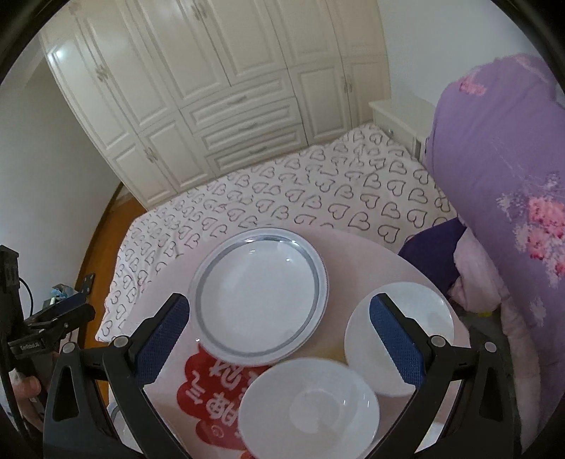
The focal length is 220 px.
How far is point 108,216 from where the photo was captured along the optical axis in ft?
7.103

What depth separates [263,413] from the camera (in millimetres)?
157

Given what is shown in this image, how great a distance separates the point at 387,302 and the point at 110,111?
185.6 centimetres

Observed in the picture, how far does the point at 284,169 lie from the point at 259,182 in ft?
0.507

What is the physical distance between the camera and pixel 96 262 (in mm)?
1681

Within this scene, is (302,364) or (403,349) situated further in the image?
(302,364)

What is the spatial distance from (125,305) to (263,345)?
1031mm

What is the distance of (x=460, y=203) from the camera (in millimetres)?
285

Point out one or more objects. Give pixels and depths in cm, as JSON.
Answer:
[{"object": "grey-rimmed plate", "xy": [260, 295], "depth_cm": 29.6}]

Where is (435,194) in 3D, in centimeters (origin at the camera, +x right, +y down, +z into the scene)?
(65.1, -15.6, 71.7)

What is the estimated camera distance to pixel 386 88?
1244mm

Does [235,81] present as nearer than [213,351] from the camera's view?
No

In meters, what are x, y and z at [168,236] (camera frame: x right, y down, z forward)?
(-0.612, 0.021, 1.114)

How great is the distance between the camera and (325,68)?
1.137 meters

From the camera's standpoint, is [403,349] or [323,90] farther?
[323,90]

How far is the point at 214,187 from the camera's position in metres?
1.254

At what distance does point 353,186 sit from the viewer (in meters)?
0.916

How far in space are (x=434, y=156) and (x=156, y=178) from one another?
72.62 inches
